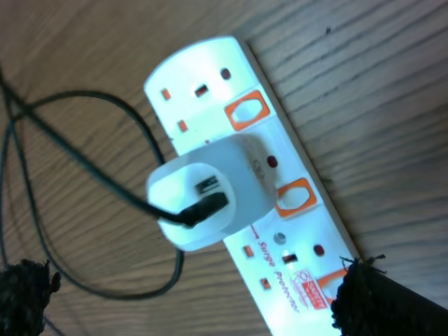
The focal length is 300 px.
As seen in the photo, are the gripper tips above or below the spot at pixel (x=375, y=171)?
below
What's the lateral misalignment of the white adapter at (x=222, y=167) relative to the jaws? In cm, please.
1.1 to the right
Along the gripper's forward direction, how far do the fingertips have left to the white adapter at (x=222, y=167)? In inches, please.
2.3
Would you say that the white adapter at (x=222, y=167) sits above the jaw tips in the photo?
yes
